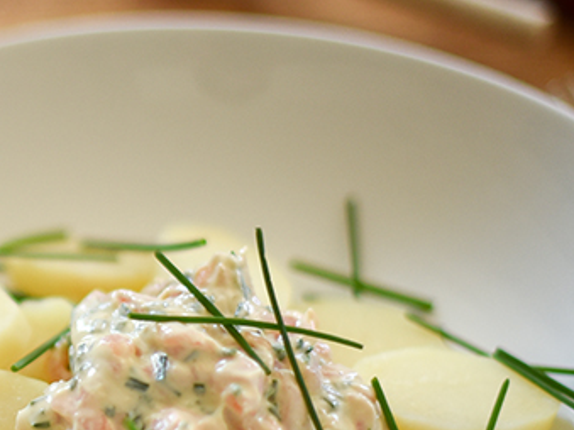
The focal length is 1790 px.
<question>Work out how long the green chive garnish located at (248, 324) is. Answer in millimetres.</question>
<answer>approx. 45 millimetres</answer>
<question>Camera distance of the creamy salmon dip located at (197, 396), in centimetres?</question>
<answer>approx. 33.9 centimetres</answer>
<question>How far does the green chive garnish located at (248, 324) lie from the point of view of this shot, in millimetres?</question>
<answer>approx. 344 millimetres</answer>
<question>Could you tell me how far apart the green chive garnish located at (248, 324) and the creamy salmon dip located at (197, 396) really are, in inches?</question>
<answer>approx. 0.7 inches</answer>
